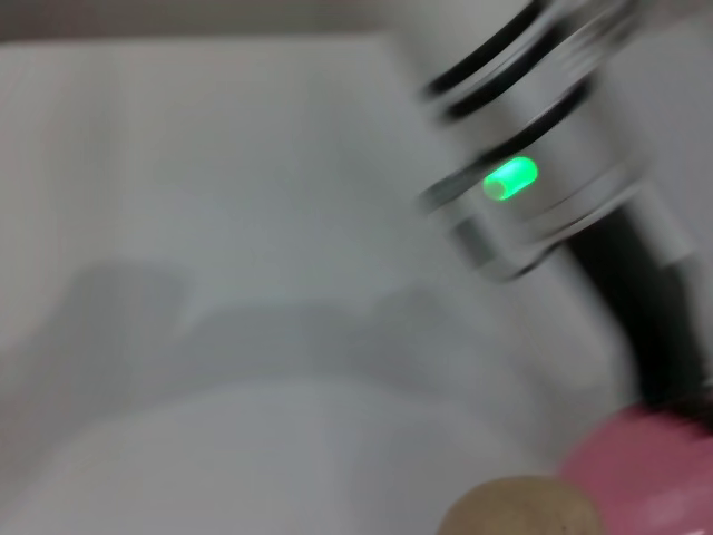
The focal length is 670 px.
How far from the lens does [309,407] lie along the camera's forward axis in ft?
1.456

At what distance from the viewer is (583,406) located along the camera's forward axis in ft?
1.554

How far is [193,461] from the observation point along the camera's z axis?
1.345 ft

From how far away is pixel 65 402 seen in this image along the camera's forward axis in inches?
16.64

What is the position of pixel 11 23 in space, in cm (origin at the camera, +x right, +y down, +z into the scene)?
(-36.1, -25.1, 69.6)

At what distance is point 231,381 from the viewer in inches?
17.63

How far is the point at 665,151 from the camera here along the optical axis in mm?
617

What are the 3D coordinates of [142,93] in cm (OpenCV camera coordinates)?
(-20.4, -16.2, 62.5)

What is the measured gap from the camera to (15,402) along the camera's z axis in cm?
41.9

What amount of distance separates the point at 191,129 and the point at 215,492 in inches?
13.07

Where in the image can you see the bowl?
[647, 479]

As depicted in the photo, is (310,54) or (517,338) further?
(310,54)

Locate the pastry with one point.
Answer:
[517, 507]

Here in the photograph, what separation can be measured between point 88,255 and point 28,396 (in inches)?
4.61

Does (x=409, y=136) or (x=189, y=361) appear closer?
(x=189, y=361)

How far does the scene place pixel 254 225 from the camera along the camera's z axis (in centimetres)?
53.9

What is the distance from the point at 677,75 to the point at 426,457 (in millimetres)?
403

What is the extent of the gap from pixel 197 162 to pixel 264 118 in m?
0.085
